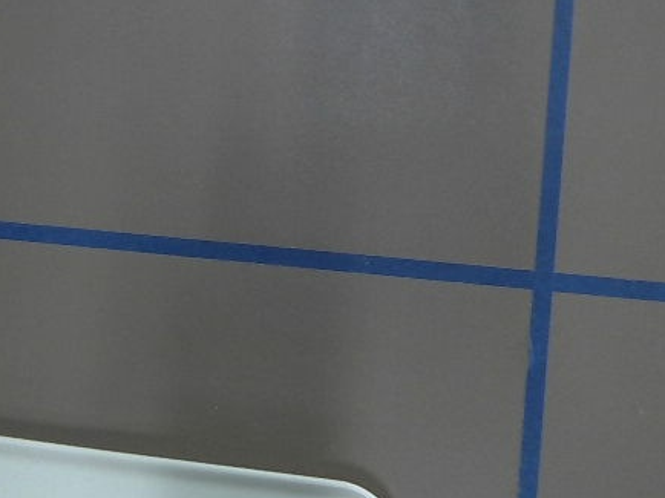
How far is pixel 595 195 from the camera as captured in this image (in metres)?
0.370

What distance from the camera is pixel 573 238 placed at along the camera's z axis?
1.209 ft

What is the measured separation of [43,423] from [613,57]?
0.362 m

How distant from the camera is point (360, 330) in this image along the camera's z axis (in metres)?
0.372

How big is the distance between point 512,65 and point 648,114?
74 mm

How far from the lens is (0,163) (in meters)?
0.400

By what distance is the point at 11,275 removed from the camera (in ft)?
1.283

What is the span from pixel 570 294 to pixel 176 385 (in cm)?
21.1

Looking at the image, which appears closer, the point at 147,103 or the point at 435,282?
the point at 435,282

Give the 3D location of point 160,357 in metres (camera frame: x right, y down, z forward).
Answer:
(-0.094, 0.059, 0.378)

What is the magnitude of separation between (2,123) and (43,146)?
0.029 m

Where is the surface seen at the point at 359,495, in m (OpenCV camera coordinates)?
(0.014, 0.126, 0.358)

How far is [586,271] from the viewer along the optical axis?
366 mm

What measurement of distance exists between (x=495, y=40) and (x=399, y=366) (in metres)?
0.181

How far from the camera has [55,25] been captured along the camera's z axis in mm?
407

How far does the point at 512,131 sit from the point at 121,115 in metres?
0.214

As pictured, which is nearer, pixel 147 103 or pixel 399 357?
pixel 399 357

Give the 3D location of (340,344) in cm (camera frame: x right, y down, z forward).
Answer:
(0.4, 5.0, 37.2)

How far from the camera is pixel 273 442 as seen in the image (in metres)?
0.368

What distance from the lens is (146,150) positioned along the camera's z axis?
0.393 m
